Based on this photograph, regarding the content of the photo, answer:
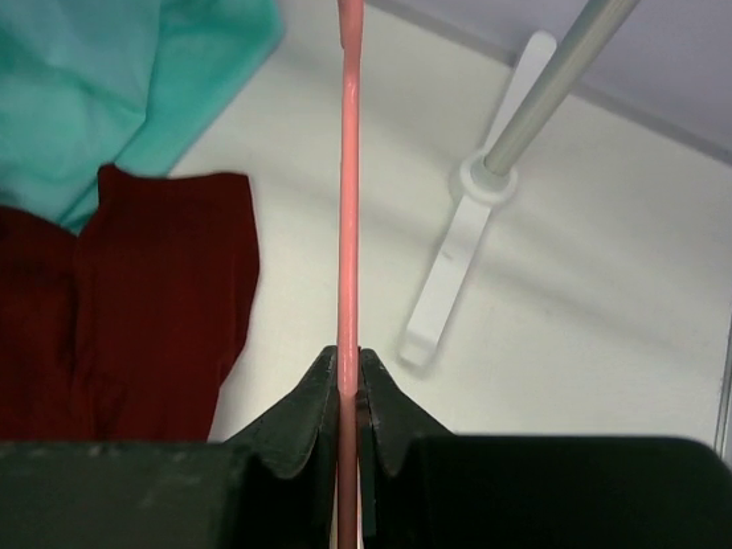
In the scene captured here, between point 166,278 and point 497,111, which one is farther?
point 497,111

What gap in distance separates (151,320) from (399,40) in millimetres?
374

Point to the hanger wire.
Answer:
(348, 168)

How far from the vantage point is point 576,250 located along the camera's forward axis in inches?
19.77

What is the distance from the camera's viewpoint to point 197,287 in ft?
1.29

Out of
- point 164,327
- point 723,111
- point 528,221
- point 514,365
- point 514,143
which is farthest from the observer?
point 723,111

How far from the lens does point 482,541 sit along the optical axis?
0.03 m

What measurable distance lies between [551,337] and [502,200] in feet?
0.43

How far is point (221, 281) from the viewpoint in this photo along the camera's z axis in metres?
0.41

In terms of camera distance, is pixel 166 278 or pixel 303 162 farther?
pixel 303 162

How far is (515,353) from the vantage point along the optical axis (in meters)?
0.46

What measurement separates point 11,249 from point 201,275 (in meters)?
0.13

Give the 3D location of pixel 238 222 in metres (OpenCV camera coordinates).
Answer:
(-0.107, -0.043, 0.436)

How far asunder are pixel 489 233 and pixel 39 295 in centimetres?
37.3

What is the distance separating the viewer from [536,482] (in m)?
0.03

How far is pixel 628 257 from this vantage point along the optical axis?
0.51 meters

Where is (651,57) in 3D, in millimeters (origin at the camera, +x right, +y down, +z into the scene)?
(284, -215, 527)

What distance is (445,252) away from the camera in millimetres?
455
